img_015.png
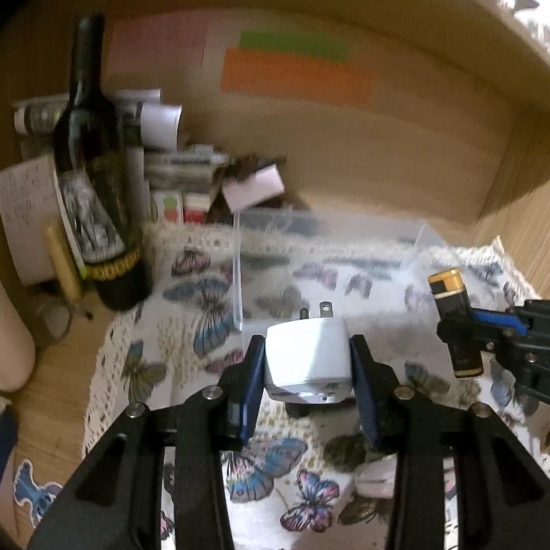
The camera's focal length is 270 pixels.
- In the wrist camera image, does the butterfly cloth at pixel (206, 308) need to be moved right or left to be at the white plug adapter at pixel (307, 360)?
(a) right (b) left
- (a)
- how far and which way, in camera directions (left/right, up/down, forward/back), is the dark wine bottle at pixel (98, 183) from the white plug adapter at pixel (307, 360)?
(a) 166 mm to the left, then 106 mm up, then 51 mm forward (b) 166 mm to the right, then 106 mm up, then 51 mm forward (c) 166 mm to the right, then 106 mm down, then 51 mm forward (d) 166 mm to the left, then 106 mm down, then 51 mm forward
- (a)
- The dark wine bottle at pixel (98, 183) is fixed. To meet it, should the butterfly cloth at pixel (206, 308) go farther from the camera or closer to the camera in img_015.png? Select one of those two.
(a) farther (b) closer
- (b)
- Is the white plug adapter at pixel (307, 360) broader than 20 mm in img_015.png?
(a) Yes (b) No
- (a)
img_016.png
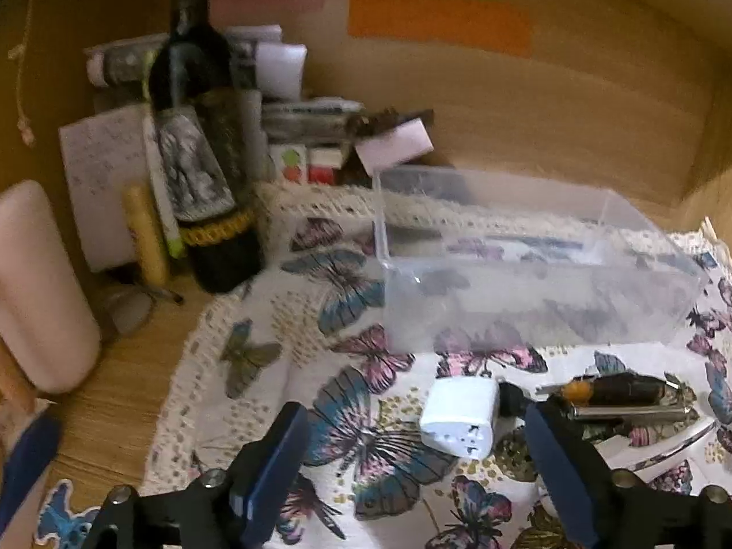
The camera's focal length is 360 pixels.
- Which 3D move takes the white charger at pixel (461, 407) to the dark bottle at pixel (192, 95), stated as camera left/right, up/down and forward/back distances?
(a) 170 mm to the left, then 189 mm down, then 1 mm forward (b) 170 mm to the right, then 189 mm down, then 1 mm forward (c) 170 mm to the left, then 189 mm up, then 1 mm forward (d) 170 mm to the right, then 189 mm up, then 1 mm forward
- (c)
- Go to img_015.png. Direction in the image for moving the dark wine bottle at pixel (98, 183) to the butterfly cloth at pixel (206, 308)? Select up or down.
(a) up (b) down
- (b)
